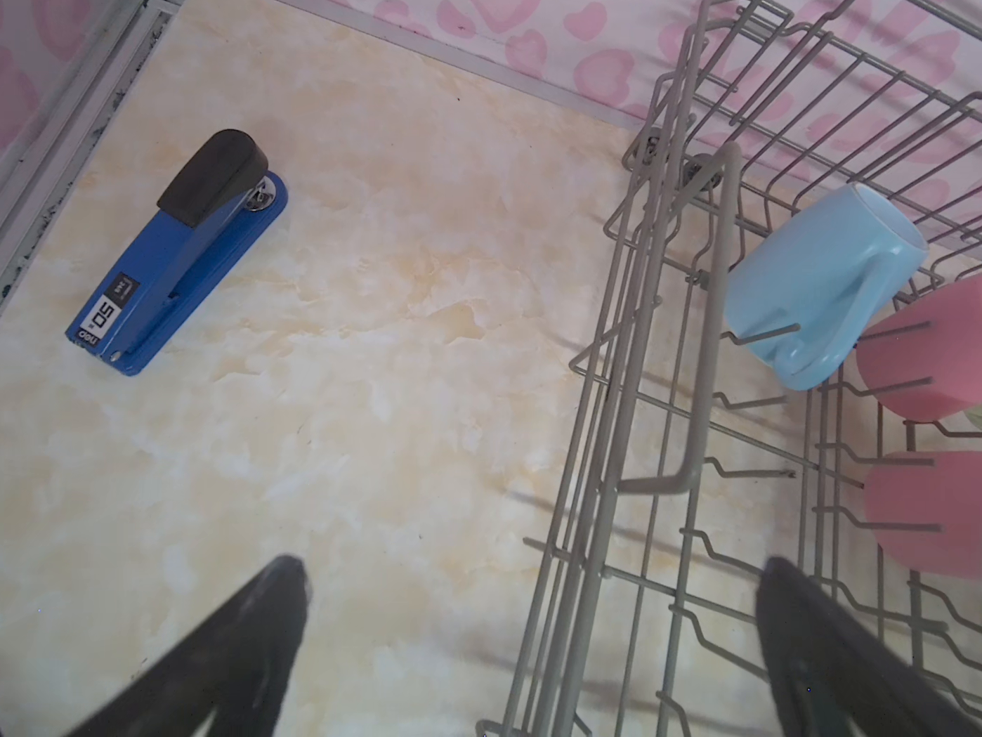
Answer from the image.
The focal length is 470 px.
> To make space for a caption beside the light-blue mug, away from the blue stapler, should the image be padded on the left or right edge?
right
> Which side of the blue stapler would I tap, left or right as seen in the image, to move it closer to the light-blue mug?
left
